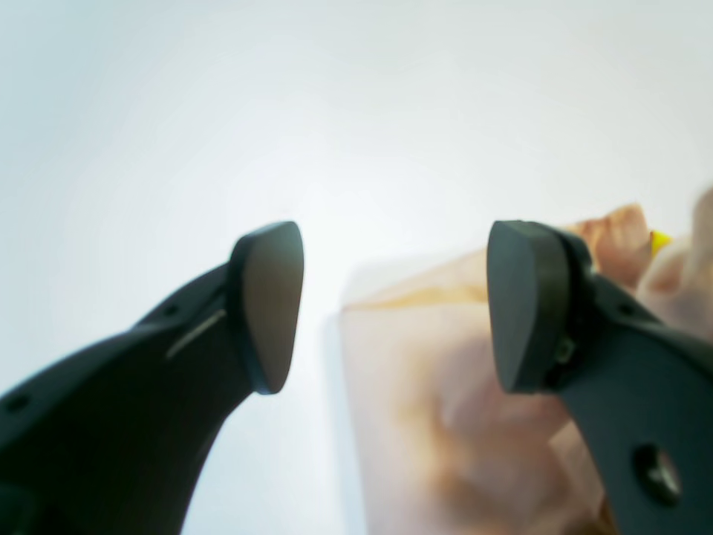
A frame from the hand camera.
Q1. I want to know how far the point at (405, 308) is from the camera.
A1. 9.2 inches.

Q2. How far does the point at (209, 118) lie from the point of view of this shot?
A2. About 11.6 inches from the camera.

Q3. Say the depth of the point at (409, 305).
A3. It's 9.3 inches away.

